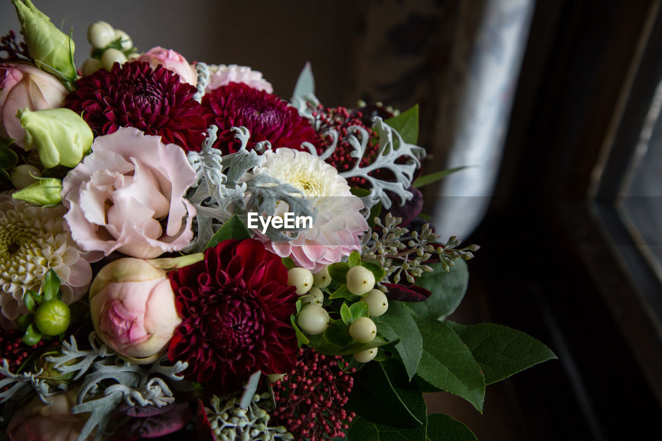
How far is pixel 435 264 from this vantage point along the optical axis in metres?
0.44

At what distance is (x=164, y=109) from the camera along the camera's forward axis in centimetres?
32

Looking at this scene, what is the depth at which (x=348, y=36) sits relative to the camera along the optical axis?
104cm

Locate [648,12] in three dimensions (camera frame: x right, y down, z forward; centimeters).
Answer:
(63, -41, 91)

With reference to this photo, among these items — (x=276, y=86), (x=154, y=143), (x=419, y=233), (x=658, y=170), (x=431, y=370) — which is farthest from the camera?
(x=658, y=170)

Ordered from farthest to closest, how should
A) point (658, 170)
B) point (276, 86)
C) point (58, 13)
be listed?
point (658, 170)
point (58, 13)
point (276, 86)

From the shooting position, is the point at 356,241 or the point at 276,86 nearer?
the point at 356,241

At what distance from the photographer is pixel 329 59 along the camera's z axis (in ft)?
3.27

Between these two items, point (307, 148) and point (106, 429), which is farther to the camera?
point (307, 148)

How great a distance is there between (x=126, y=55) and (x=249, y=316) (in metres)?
0.30

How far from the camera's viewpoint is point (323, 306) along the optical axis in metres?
0.34

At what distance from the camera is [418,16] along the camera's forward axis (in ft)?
3.28

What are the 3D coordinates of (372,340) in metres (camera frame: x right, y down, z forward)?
(0.03, 0.08, 0.30)

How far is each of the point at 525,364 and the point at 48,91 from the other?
1.38 ft

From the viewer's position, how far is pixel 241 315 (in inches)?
11.7

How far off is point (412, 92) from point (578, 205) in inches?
20.1

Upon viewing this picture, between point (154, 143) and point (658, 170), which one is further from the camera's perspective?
point (658, 170)

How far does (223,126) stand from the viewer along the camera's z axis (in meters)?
0.35

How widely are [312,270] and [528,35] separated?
96 cm

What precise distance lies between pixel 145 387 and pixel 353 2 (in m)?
0.94

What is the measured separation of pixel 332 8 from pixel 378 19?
5.0 inches

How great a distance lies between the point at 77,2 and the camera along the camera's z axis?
2.57ft

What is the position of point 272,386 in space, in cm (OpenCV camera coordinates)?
(-4, 12, 33)
